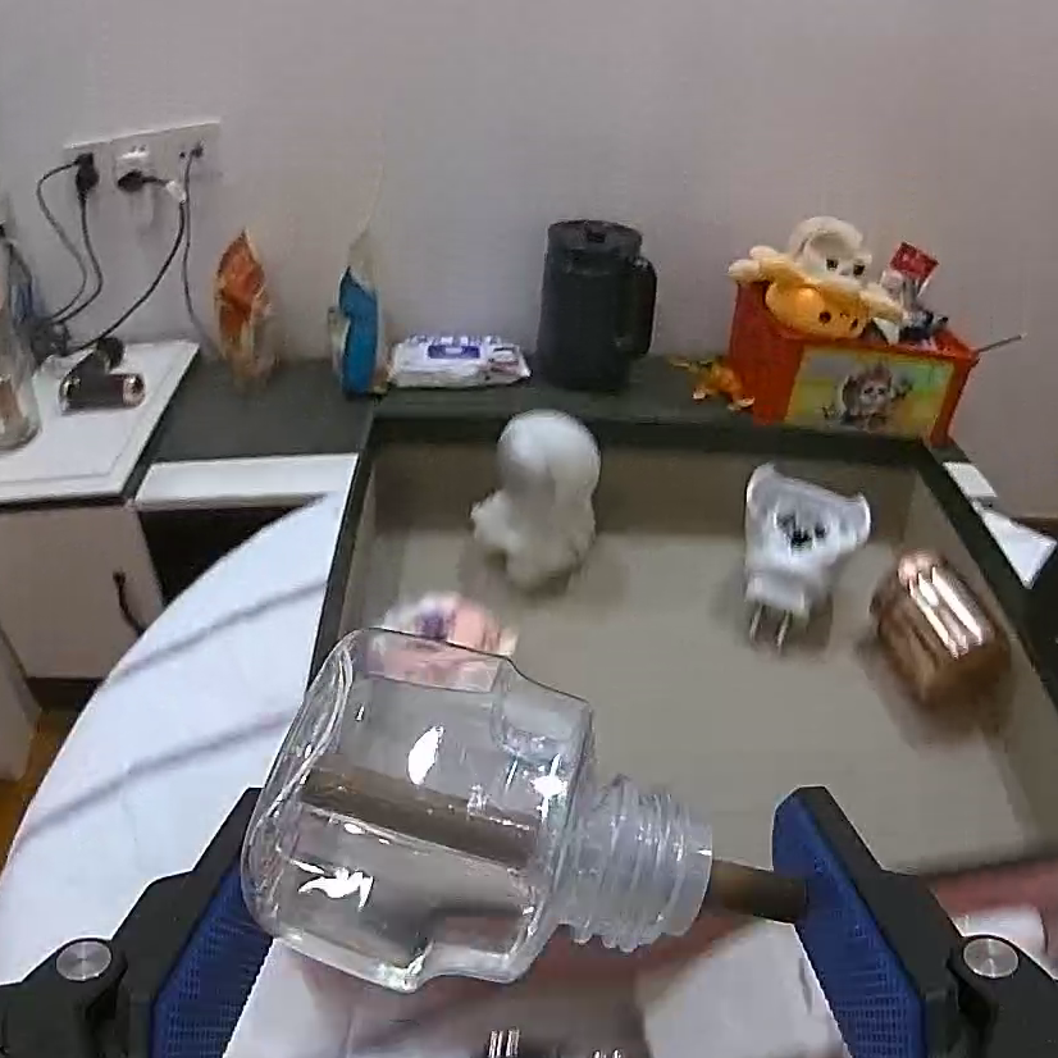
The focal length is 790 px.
Making a collage where they overlap and the real depth order is kept, which of the black kettle or the copper cylinder at (935, 630) goes behind?
=> the black kettle
If the black kettle slid into the copper cylinder at (935, 630), which way would the copper cylinder at (935, 630) get knocked from the camera's view, left or right?
=> right
From the camera's view, can you rule out the copper cylinder at (935, 630) being to the right of the black kettle?
=> no
Counting pixel rows from the top of the image, which of the black kettle or the copper cylinder at (935, 630) has the higher row index?
=> the copper cylinder
If a robot cleared objects in order of distance from the camera, nearest first, would the copper cylinder at (935, 630) be cleared before the black kettle?
=> yes
When grasped by the same hand, would the copper cylinder at (935, 630) stick out less far from the fingers than the black kettle?
=> yes
